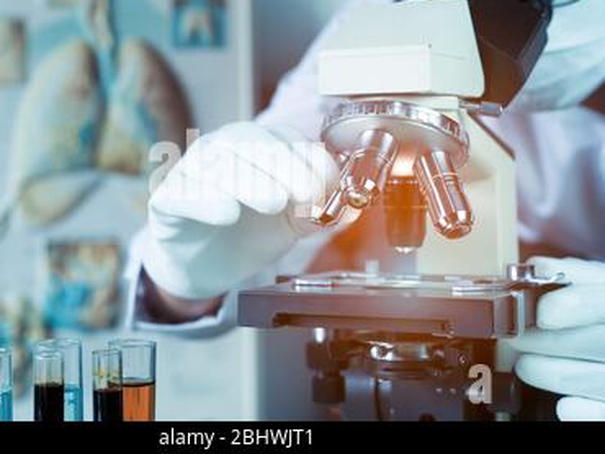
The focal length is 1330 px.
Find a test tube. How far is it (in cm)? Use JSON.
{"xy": [138, 378], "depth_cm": 71.1}
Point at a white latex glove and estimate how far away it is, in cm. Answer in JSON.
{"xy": [233, 208], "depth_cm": 69.4}
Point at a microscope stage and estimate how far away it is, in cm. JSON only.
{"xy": [393, 302], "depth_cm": 64.9}
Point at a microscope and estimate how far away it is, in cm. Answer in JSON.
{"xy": [422, 206], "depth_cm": 69.7}
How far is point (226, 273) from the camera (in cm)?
79.3
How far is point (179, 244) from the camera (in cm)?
76.0
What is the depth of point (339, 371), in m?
0.730
